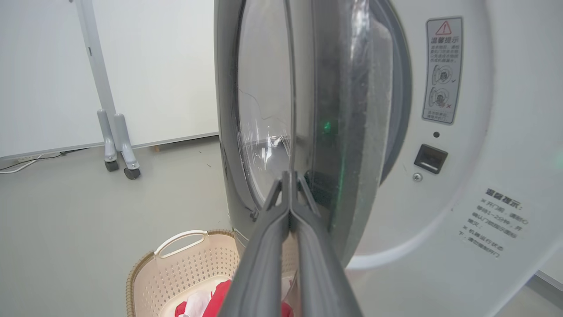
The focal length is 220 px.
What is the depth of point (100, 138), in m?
0.944
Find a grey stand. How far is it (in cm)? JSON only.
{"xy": [117, 145], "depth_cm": 94.2}
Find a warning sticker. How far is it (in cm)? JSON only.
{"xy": [441, 70], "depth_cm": 13.2}
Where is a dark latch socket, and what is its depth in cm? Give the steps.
Position in the image: (429, 159)
Edges: (418, 153), (443, 164)
Size in the image = √((443 - 418)² + (164 - 153)²) = 27 px
Actual size ≈ 1.8 cm
Distance from the camera = focal length · actual size / size in the image = 220 · 1.8 / 27 = 14.7 cm
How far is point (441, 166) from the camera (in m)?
0.144
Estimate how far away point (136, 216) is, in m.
0.688
